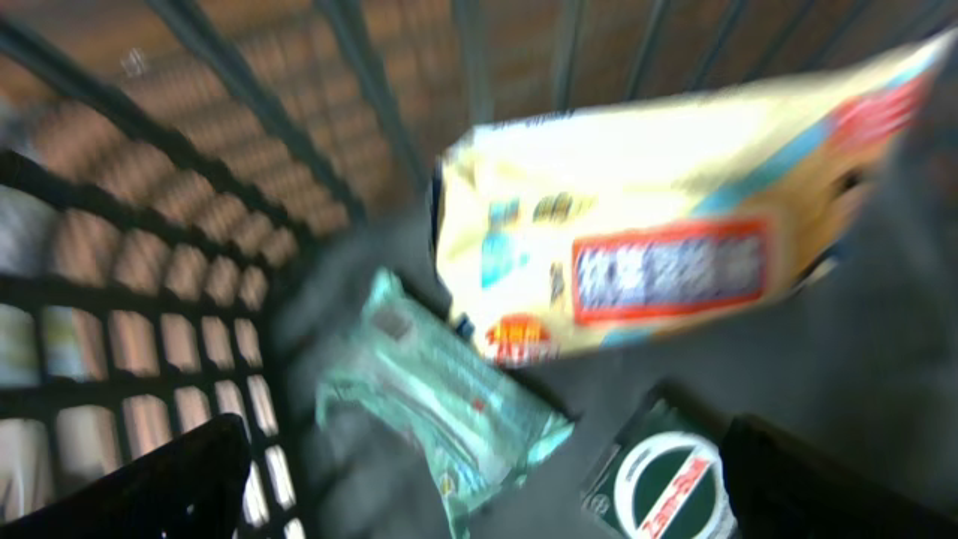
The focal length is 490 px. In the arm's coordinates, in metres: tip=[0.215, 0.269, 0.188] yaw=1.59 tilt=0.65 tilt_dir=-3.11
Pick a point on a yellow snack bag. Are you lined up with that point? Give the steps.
Yellow snack bag: pixel (639, 216)
Going straight down, the gripper lands at: (484, 399)
Error right in the image ≈ 0.071 m
Error up in the image ≈ 0.083 m
Image right, in the arm's axes = (cos(yaw), sin(yaw)) = (cos(1.59), sin(1.59)) = (-0.019, 1.000)
Image up, in the arm's axes = (-sin(yaw), cos(yaw)) = (-1.000, -0.019)
Move = error right · image right + error up · image up = 0.071 · (-0.019, 1.000) + 0.083 · (-1.000, -0.019) = (-0.084, 0.069) m
Goal = tip + move = (0.215, 0.269) + (-0.084, 0.069) = (0.131, 0.338) m
Distance to move = √((-0.084)² + 0.069²) = 0.109 m
Lined up (within 0.02 m)? 0.109 ≥ 0.02, so no
